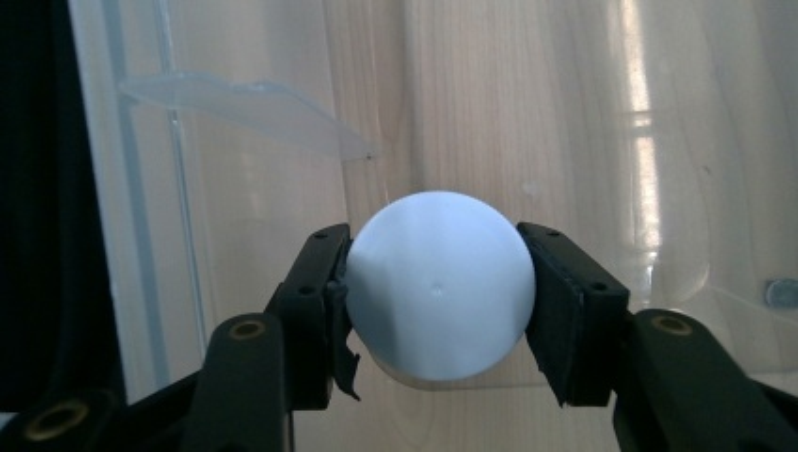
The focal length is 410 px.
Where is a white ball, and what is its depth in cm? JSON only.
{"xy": [439, 260], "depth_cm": 8.4}
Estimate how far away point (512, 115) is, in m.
0.146
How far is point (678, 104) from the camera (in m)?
0.139
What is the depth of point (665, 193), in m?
0.141
